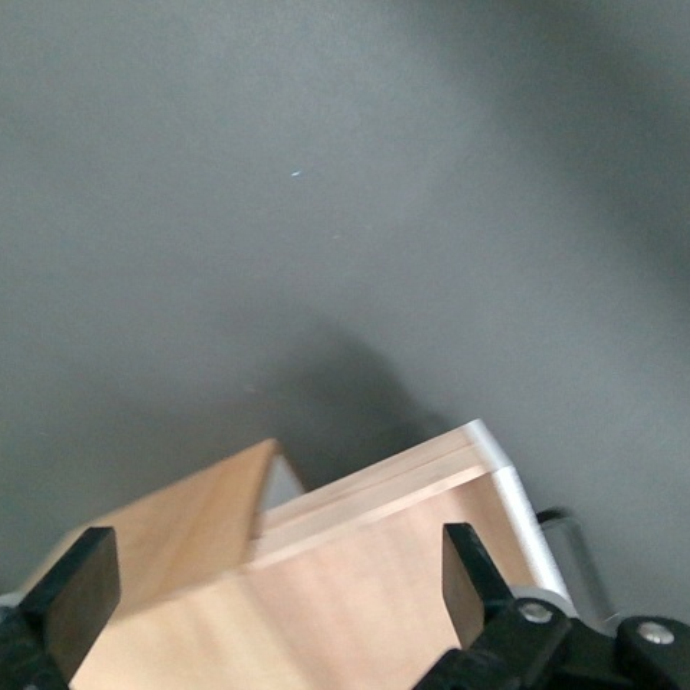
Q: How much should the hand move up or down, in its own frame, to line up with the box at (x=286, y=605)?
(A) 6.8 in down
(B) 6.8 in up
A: (A)
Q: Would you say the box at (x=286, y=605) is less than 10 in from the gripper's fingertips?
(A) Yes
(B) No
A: (B)
